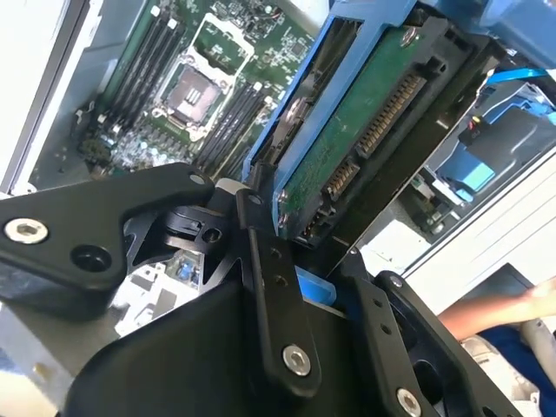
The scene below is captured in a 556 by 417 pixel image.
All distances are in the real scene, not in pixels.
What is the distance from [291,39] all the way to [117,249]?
16.15 inches

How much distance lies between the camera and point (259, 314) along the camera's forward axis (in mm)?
73

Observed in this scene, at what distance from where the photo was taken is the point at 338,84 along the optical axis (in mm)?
120

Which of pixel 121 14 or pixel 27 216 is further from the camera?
pixel 121 14

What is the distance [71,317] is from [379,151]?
0.086 m

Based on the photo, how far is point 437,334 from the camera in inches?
3.90

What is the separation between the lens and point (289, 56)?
0.428 meters

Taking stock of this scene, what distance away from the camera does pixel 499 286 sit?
2.941ft

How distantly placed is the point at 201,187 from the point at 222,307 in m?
0.042

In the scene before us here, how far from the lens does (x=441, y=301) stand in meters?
0.696

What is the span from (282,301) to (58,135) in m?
0.379

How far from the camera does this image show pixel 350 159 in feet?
0.346

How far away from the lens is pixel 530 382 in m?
0.891

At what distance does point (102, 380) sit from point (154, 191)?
0.169 ft

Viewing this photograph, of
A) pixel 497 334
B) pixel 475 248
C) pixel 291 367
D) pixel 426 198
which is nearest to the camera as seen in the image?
pixel 291 367

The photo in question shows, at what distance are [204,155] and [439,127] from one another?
418 mm

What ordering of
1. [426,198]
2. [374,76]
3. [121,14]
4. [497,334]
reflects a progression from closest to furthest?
1. [374,76]
2. [121,14]
3. [426,198]
4. [497,334]

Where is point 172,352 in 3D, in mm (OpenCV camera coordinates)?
(-19, 27, 64)

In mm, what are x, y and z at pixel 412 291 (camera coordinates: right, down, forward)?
(46, 29, 117)

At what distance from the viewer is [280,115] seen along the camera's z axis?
17.2 cm

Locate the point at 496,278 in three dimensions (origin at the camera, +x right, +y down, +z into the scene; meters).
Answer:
(0.585, 0.191, 0.907)

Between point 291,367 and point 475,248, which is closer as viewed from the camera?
point 291,367

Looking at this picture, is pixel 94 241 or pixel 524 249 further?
pixel 524 249
